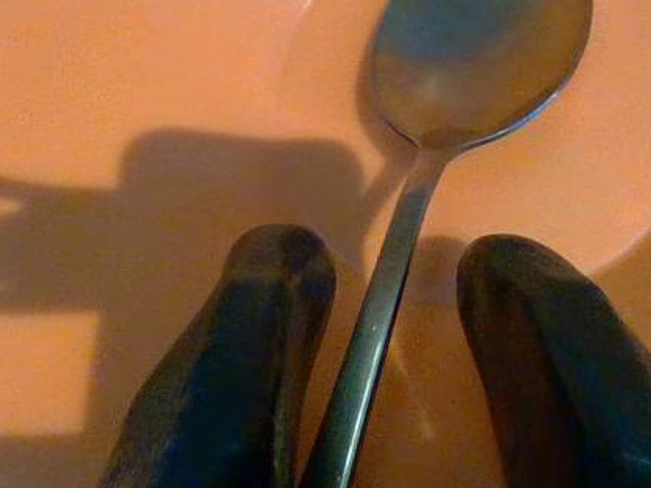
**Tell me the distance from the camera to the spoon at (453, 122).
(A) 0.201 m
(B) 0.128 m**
B

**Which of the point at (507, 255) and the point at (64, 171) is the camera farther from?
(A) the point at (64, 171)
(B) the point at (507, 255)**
A

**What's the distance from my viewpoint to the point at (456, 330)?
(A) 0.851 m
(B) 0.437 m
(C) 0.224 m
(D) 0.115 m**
D

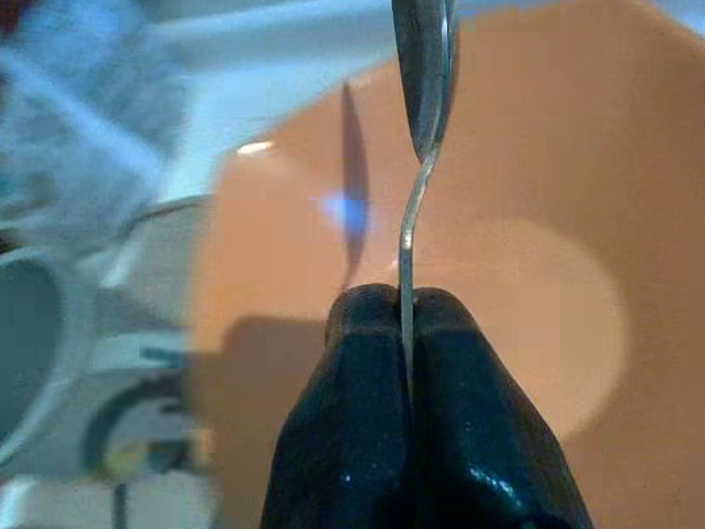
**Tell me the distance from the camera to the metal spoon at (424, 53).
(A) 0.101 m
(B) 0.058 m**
A

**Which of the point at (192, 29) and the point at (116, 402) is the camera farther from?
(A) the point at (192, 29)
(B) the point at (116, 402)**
A

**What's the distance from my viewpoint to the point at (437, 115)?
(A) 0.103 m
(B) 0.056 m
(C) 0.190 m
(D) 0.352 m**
A

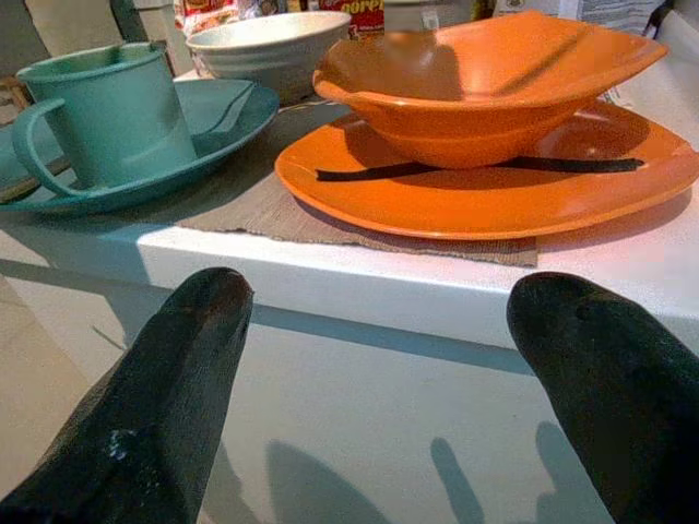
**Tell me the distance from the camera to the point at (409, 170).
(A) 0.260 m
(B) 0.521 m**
A

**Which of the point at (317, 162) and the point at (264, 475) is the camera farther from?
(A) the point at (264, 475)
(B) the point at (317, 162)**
A

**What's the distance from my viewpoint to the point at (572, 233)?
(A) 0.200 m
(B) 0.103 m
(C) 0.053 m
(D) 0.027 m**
A

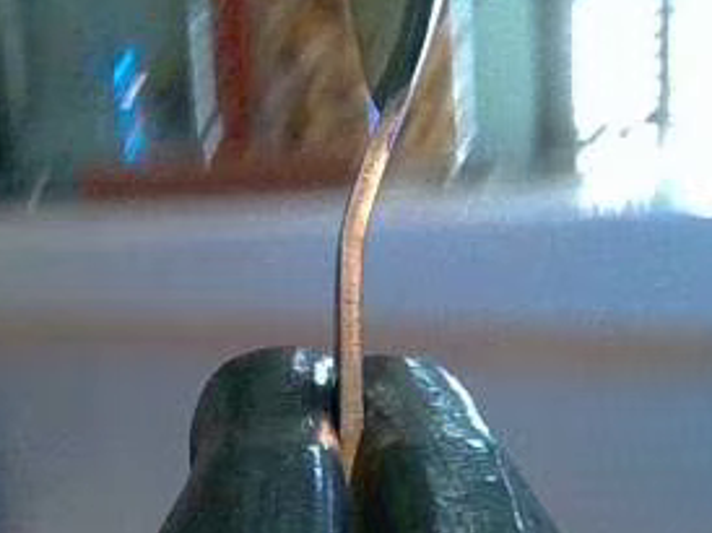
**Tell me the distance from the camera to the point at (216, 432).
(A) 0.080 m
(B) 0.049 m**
A

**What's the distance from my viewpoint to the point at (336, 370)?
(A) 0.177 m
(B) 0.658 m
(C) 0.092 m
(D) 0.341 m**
C

